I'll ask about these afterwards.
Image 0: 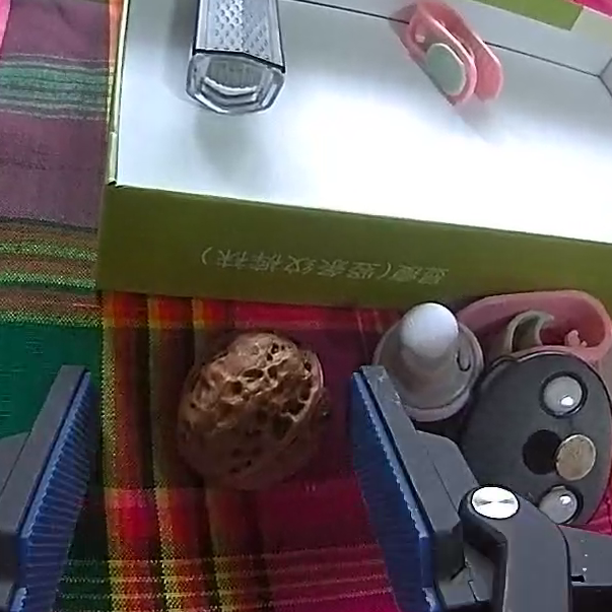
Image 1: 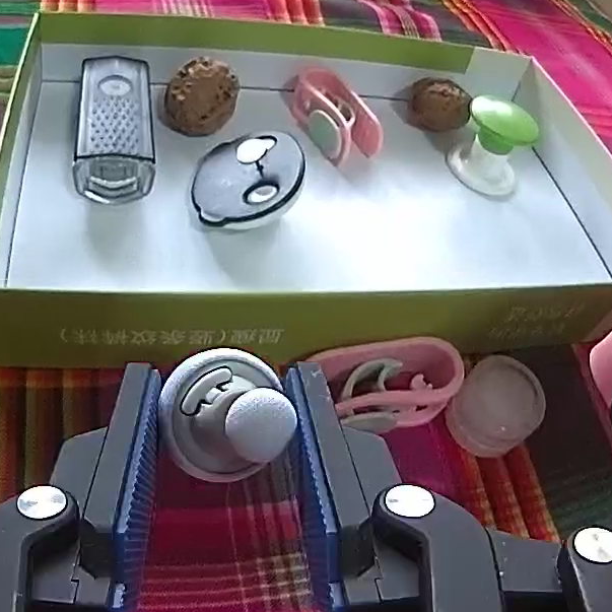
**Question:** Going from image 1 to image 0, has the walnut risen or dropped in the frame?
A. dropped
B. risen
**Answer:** A

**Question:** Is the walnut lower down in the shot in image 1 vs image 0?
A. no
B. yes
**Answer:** A

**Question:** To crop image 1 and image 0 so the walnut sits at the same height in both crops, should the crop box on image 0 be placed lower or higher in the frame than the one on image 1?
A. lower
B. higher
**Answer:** A

